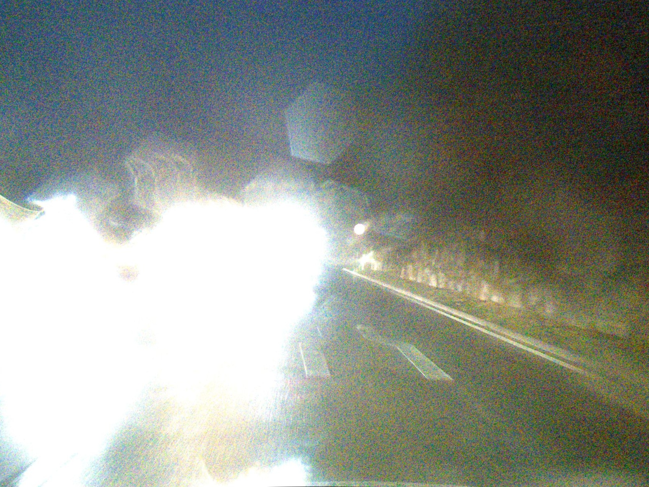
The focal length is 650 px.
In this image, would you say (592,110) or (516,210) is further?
(516,210)

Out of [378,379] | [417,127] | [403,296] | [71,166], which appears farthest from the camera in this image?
[71,166]

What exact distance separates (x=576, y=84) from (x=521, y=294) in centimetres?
972

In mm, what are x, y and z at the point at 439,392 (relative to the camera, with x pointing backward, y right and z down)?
(-7107, 1249, 1538)

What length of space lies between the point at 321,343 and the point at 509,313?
5.09 meters

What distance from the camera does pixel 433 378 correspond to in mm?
7942

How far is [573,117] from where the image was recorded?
23.7m

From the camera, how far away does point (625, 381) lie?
25.5ft

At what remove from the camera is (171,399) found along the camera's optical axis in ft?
21.9

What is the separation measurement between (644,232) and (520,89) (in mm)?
14788

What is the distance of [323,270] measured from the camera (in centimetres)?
4044

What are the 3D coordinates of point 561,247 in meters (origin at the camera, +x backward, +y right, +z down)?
(-12.66, 4.57, 0.08)

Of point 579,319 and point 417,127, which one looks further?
point 417,127

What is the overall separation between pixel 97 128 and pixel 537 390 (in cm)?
4301

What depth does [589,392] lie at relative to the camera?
7.29 metres

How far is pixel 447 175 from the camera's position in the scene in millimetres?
34821

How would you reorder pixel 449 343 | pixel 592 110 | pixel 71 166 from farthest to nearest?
pixel 71 166 > pixel 592 110 > pixel 449 343

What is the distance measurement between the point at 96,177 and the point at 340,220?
17.6m

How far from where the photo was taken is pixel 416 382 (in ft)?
25.1

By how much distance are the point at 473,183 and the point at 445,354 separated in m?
22.9

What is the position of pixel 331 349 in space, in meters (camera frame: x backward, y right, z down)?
(-9.89, 0.10, 1.52)

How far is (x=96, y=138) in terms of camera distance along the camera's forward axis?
4526cm

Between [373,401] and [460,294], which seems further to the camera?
[460,294]
